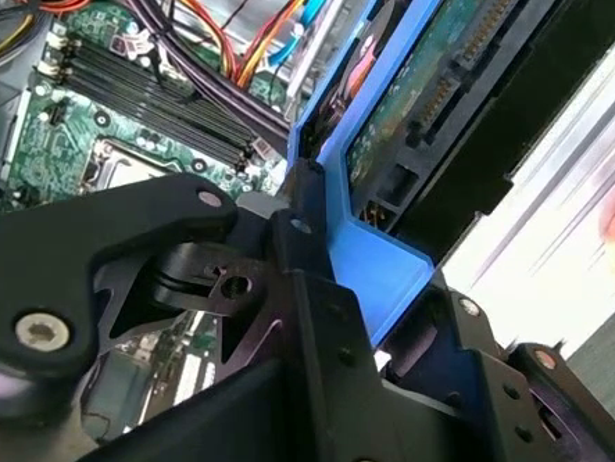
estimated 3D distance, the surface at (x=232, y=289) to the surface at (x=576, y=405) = 72 mm
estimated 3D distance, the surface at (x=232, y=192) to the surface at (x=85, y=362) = 356 mm
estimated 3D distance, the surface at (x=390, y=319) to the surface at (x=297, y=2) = 230 mm
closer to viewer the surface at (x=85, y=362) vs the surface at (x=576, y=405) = the surface at (x=85, y=362)
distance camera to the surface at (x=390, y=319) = 129 mm
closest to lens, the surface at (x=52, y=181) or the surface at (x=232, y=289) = the surface at (x=232, y=289)
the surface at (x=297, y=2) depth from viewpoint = 304 mm
